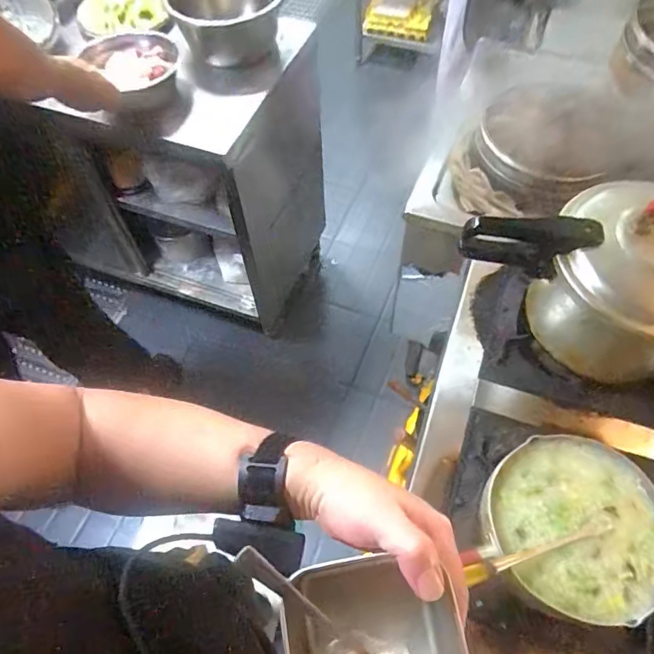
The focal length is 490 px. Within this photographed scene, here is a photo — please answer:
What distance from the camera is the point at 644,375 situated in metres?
0.679

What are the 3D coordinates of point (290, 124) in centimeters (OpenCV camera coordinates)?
(-8.2, -45.4, 121.6)

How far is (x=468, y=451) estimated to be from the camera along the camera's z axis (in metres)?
0.675

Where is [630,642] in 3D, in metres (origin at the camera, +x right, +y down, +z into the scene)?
(0.376, 0.390, 0.539)

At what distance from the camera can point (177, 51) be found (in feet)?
3.787

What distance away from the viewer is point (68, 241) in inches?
61.45

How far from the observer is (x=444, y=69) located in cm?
155.4

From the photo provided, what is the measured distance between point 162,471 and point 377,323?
134.5 centimetres

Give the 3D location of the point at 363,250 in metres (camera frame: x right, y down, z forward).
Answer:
(0.128, -0.249, 1.754)

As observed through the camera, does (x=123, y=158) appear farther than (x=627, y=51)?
Yes

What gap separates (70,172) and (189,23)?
516 millimetres

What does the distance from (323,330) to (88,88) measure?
95.3 cm

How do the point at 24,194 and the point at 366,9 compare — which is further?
the point at 366,9

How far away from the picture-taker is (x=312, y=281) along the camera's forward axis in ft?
5.599

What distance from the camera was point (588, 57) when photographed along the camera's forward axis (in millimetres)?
1199

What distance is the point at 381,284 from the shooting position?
5.551ft

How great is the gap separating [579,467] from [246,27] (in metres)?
1.043

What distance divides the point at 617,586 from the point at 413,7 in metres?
2.043

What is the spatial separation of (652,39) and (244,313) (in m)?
1.097

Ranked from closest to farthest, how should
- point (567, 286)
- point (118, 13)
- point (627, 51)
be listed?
point (567, 286) → point (627, 51) → point (118, 13)

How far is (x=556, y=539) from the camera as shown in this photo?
1.766ft

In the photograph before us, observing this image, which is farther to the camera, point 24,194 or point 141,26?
point 24,194

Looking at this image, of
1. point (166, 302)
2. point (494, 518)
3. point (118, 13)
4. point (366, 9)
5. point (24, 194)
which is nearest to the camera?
point (494, 518)
